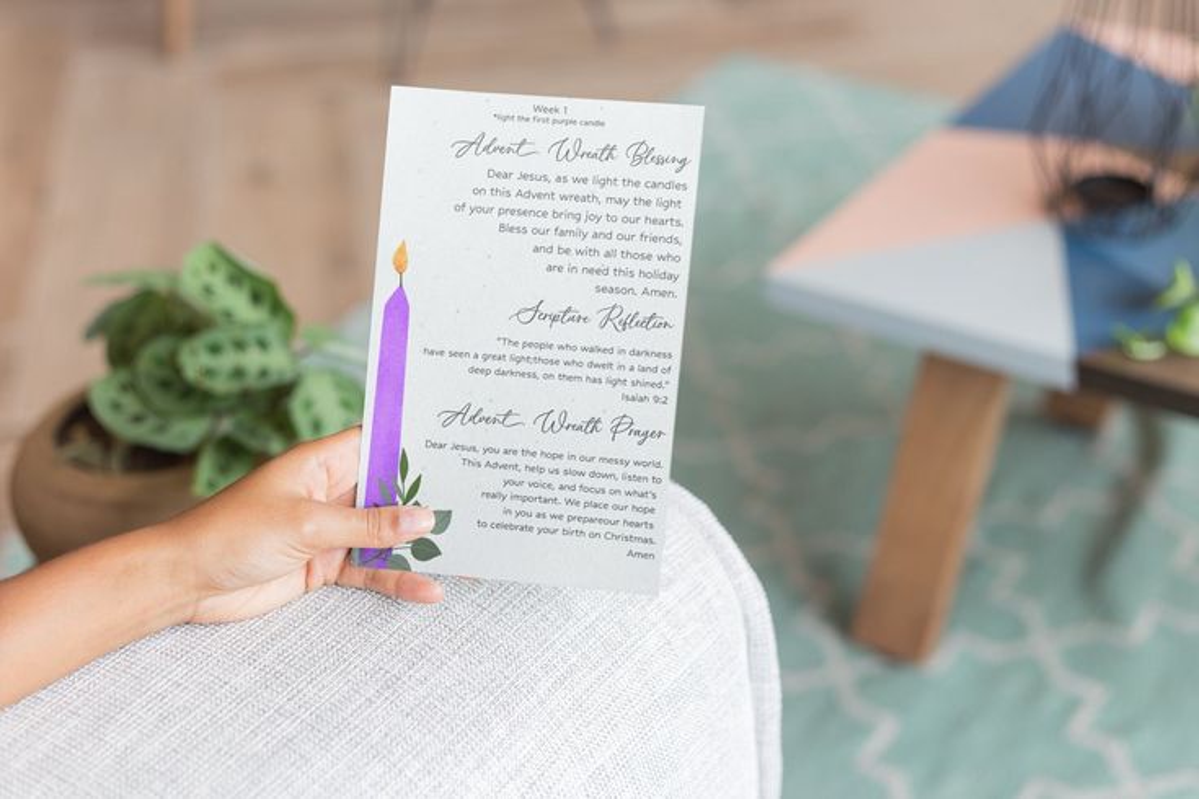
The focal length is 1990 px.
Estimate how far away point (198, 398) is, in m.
1.392
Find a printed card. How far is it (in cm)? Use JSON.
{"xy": [530, 333], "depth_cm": 101.4}
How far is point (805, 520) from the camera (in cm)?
193.9
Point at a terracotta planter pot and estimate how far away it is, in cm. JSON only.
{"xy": [85, 491], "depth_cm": 137.9}
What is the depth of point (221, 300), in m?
1.386
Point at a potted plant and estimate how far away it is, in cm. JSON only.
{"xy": [178, 403], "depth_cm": 138.9}
